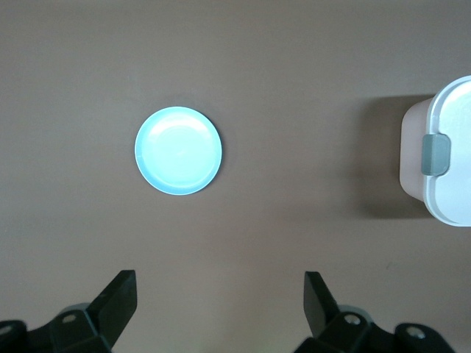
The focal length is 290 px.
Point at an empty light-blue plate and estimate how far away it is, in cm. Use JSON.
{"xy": [177, 151], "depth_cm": 61.4}
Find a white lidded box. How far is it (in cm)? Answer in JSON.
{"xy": [449, 154], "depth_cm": 43.8}
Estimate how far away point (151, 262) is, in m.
0.655
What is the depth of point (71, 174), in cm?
63.5
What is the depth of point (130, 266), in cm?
66.0
